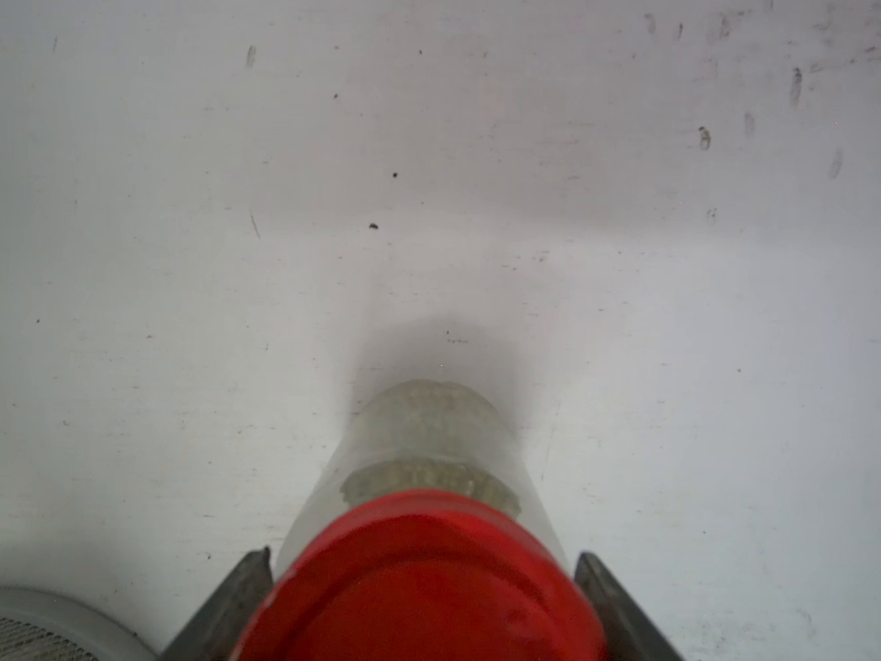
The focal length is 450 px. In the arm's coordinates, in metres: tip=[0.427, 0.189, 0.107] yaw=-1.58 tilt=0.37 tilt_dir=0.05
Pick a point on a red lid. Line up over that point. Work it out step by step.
Red lid: pixel (444, 656)
Going straight down, the gripper lands at: (423, 580)
Gap right in the picture ≈ 0.004 m
Gap up in the picture ≈ 0.007 m (as if seen from straight overhead; perspective puts the point's pixel below the landing spot)
Picture right, in the arm's axes = (cos(yaw), sin(yaw)) = (cos(-1.58), sin(-1.58)) = (-0.009, -1.000)
Picture up, in the arm's axes = (-sin(yaw), cos(yaw)) = (1.000, -0.009)
Move = gap right · picture right + gap up · picture up = 0.004 · (-0.009, -1.000) + 0.007 · (1.000, -0.009) = (0.007, -0.004) m
Target = tip + move = (0.427, 0.189) + (0.007, -0.004) = (0.434, 0.185) m
Length of the move = √(0.007² + (-0.004)²) = 0.008 m
Lined up already (within 0.02 m)? 0.008 < 0.02, so yes
